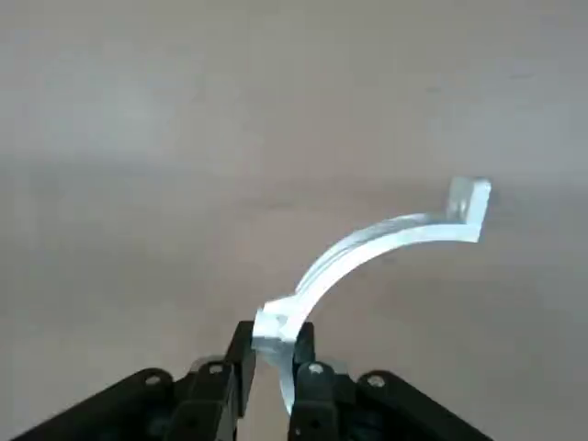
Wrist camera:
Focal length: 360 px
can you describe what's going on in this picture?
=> a black gripper at the bottom of the view has a shiny silver, curved piece between its fingertips. the piece arcs up to the right and ends in a squared-off tab. behind it is a plain, blurry greyish-brown surface.
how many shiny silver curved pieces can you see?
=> there's just one.
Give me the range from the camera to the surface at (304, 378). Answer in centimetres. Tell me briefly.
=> Around 10.4 centimetres.
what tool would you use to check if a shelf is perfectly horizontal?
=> a spirit level
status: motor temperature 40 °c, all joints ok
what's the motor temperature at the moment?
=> the motor temperature is 40 °c.
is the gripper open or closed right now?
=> it's closed around a curved silver piece.
